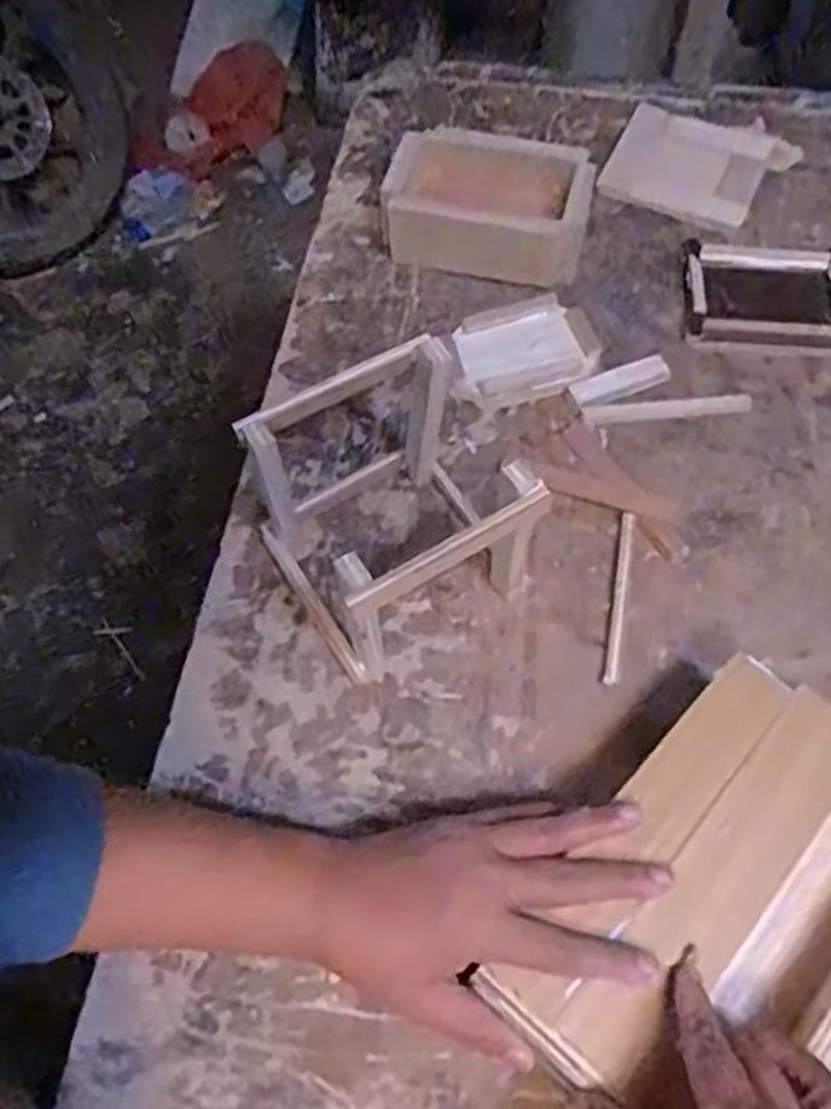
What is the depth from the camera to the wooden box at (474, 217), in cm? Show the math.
Opposite edges: (380, 188), (587, 222)
Physical span parallel to the image plane ~ 15.9 cm
Span in the image = sqrt((587 - 380)**2 + (222 - 188)**2) = 210 px
Focal length ~ 860 px
Depth = focal length * physical span / span in the image = 860 * 15.9 / 210 = 65.1 cm
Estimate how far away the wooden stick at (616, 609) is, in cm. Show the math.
Opposite edges: (628, 513), (608, 686)
Physical span parallel to the image plane ~ 10.8 cm
Span in the image = sqrt((628 - 608)**2 + (686 - 513)**2) = 174 px
Depth = focal length * physical span / span in the image = 860 * 10.8 / 174 = 53.4 cm
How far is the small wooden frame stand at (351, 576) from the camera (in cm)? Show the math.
Opposite edges: (357, 363), (509, 592)
Physical span parallel to the image plane ~ 15.9 cm
Span in the image = sqrt((509 - 357)**2 + (592 - 363)**2) = 275 px
Depth = focal length * physical span / span in the image = 860 * 15.9 / 275 = 49.7 cm
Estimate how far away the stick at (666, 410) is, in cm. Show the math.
Opposite edges: (583, 418), (751, 402)
Physical span parallel to the image plane ~ 11.7 cm
Span in the image = sqrt((751 - 583)**2 + (418 - 402)**2) = 169 px
Depth = focal length * physical span / span in the image = 860 * 11.7 / 169 = 59.5 cm
